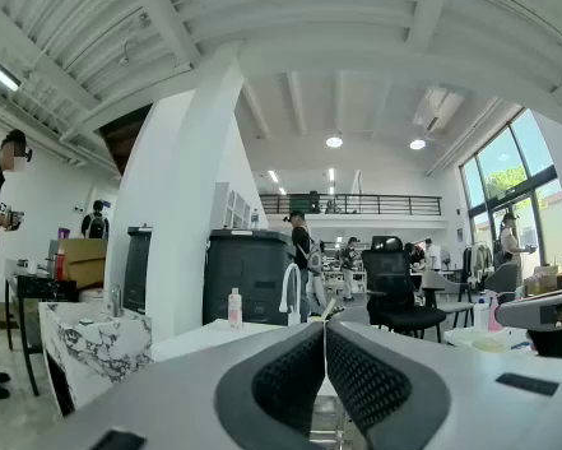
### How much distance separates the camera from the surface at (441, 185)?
525.4 cm

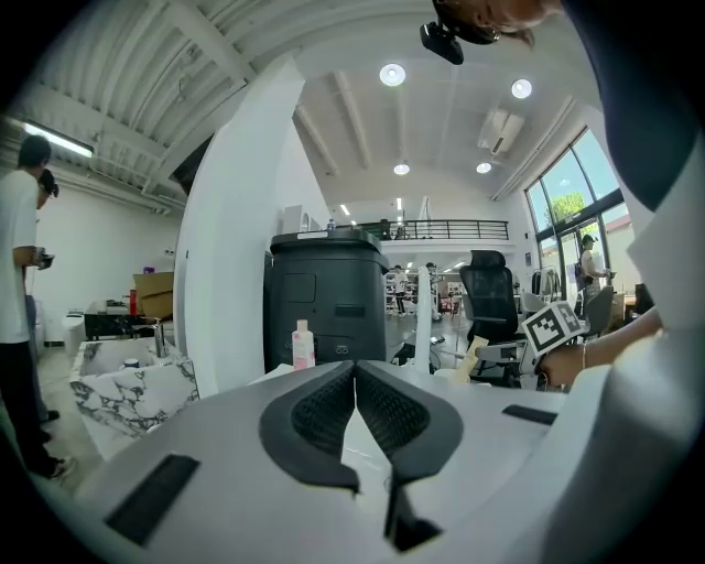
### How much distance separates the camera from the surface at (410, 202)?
579.2 cm

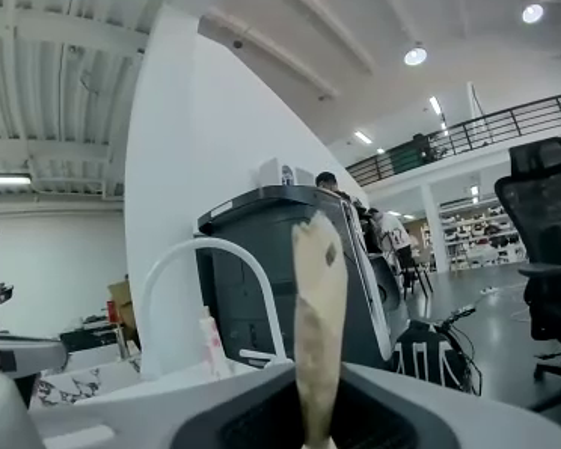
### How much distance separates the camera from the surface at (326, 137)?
640.2 cm

